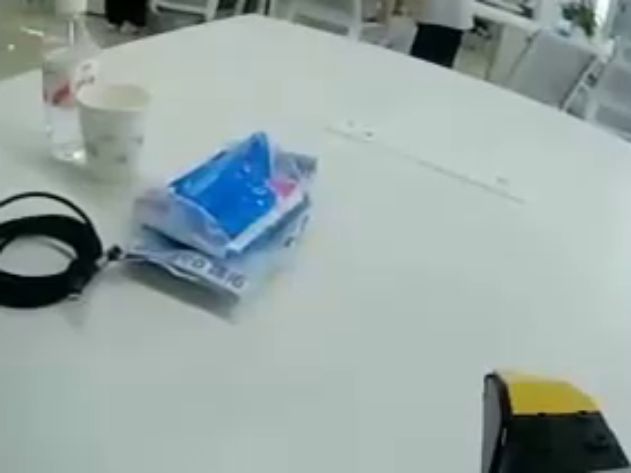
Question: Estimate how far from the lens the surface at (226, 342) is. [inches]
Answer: The surface at (226, 342) sits about 12.2 in away.

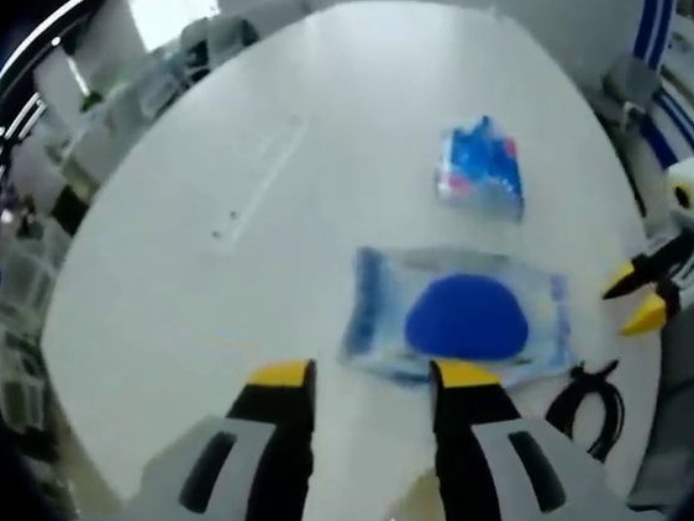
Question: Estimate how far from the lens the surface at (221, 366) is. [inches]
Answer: The surface at (221, 366) sits about 8.9 in away.

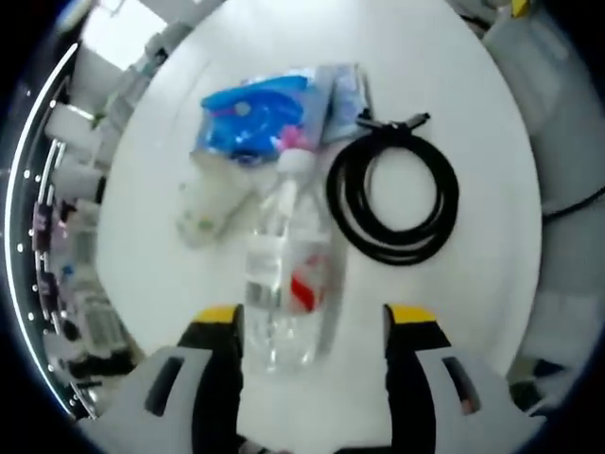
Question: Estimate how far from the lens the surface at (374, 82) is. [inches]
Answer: The surface at (374, 82) sits about 6.9 in away.

